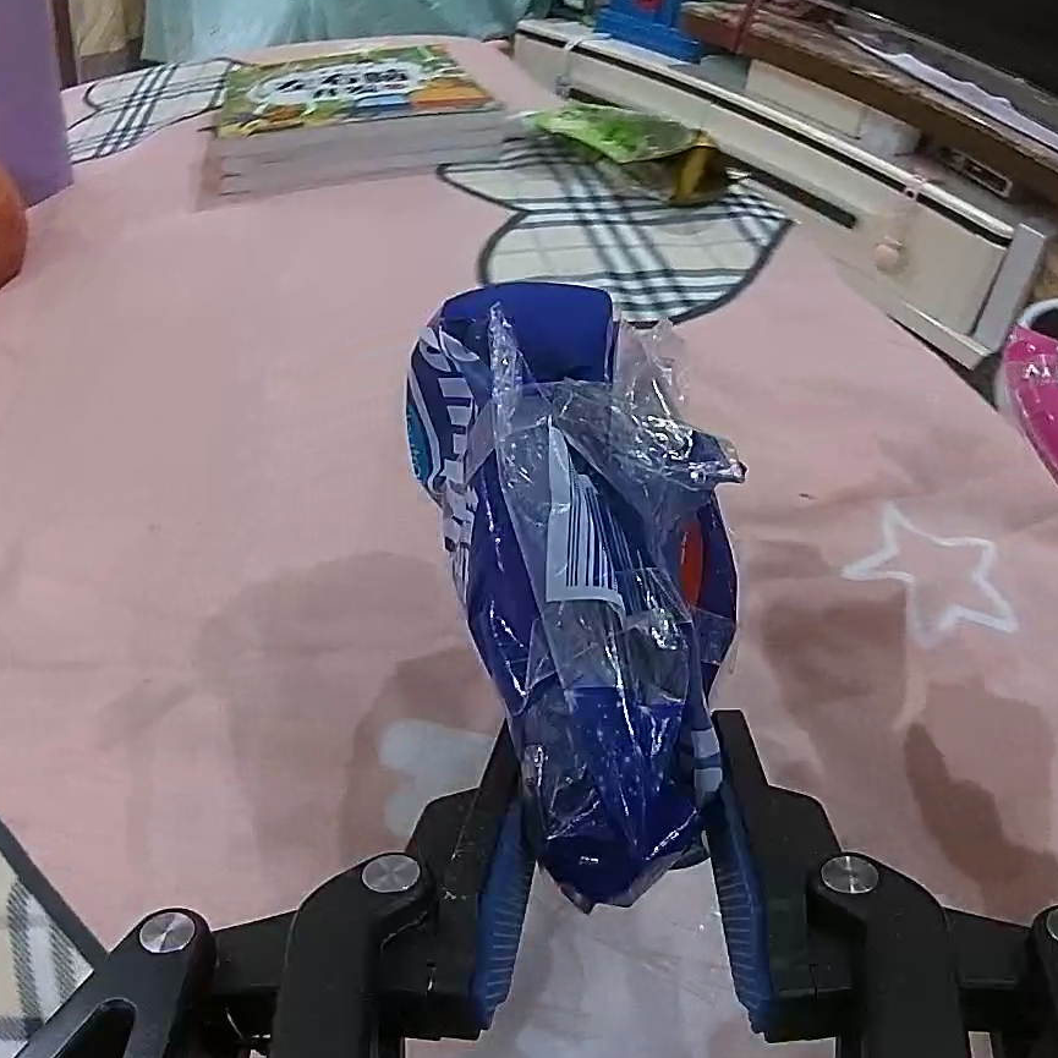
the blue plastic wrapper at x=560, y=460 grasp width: 4.0 centimeters
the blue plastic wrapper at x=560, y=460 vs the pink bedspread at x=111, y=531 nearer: The blue plastic wrapper
